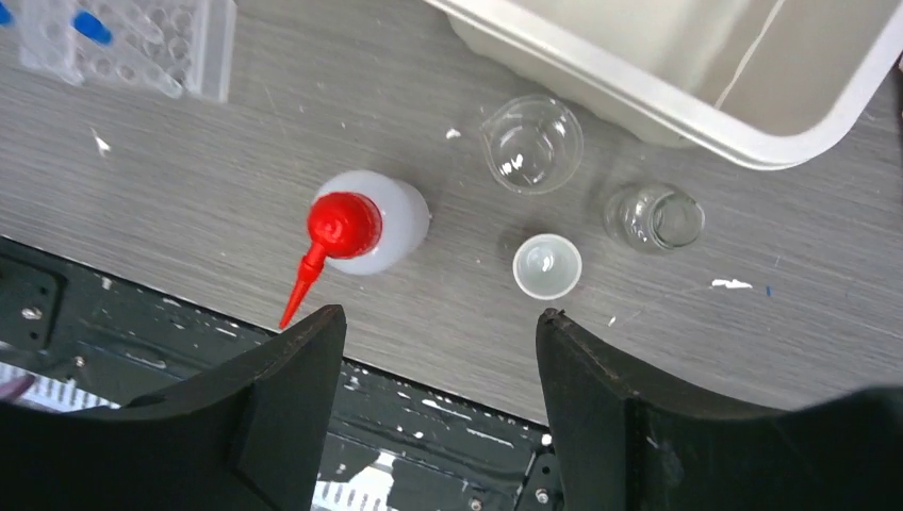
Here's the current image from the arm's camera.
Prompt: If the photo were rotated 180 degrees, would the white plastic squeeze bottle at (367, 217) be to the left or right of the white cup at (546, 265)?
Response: Right

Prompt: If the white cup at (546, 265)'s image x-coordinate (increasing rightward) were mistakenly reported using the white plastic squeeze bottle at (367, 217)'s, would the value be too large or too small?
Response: Too small

